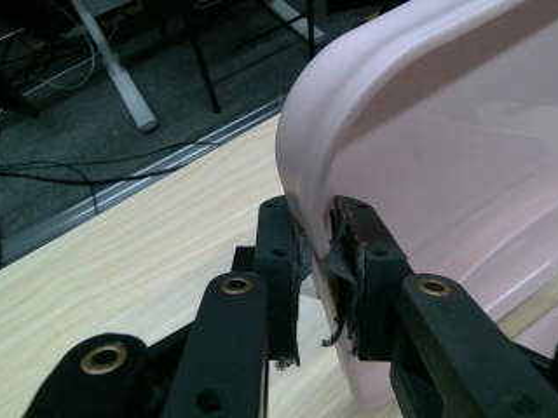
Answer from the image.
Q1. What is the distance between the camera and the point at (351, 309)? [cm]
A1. 8.5cm.

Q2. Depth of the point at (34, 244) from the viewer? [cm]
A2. 115.8cm.

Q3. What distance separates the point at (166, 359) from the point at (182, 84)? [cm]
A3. 154.8cm.

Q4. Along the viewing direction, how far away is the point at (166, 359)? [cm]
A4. 6.7cm.

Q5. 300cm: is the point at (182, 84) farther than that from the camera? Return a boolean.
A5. False

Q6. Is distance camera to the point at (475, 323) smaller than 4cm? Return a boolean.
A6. False

